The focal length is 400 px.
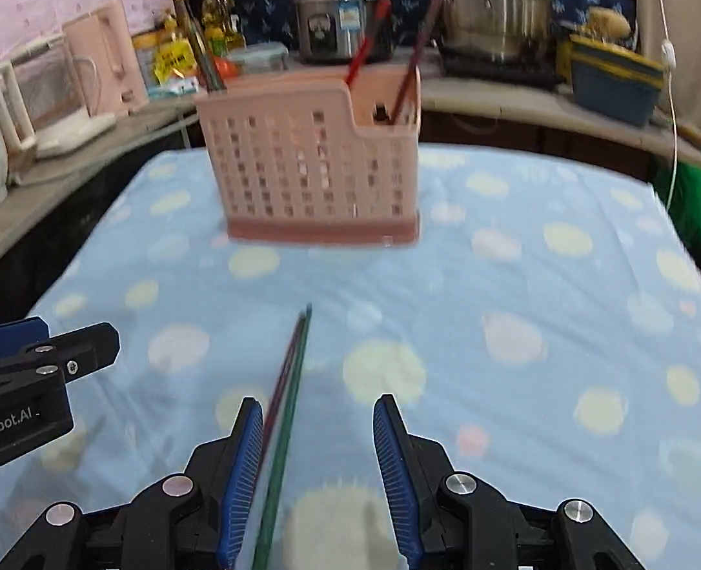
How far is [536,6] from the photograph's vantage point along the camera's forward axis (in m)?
0.63

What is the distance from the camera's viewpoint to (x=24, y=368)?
0.280ft

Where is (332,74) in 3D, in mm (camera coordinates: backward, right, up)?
(-823, -33, 480)

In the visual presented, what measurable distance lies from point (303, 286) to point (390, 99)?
18.1 centimetres

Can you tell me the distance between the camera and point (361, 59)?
0.30m

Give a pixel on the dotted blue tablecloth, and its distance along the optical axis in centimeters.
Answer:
(509, 278), 31.1 centimeters

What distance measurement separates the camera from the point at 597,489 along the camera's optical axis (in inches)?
6.84

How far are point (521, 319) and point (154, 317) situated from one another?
28.9cm

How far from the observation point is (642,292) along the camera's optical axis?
288 mm

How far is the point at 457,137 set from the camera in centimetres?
74.2

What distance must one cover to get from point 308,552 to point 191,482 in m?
0.13

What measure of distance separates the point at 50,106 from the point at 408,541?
3.349 ft

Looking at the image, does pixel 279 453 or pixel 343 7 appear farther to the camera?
pixel 343 7

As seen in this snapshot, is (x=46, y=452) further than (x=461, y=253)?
No

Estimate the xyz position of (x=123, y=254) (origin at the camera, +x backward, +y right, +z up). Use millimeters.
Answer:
(-381, -243, 36)

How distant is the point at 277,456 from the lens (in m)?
0.21

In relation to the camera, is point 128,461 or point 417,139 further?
point 417,139

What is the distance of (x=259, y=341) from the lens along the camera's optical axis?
277mm
